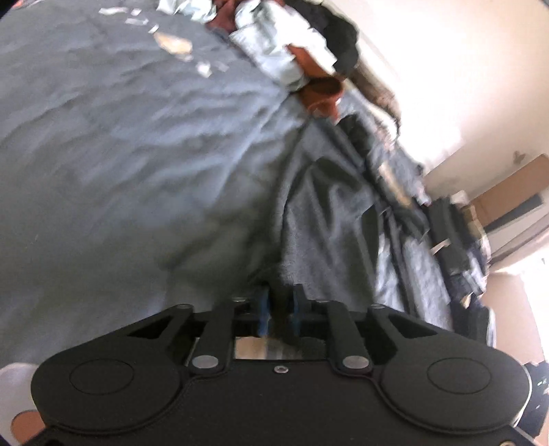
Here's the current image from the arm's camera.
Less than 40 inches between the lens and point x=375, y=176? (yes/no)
yes

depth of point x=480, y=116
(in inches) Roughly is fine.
approximately 50 inches

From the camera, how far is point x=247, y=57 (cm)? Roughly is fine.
approximately 39 centimetres

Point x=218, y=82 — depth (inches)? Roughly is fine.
approximately 10 inches

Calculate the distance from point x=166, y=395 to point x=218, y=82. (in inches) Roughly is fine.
approximately 12 inches

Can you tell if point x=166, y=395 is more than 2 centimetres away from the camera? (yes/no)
yes

